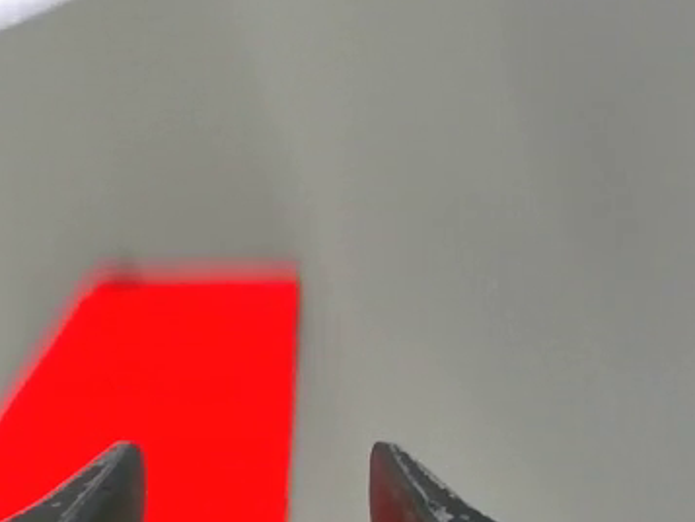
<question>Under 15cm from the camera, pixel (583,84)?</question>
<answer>no</answer>
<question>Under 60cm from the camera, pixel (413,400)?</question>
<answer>yes</answer>
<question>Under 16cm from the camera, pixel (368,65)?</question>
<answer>no</answer>
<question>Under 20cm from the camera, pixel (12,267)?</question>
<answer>no</answer>
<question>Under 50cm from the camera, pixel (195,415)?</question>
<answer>yes</answer>
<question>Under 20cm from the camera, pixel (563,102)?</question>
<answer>no</answer>
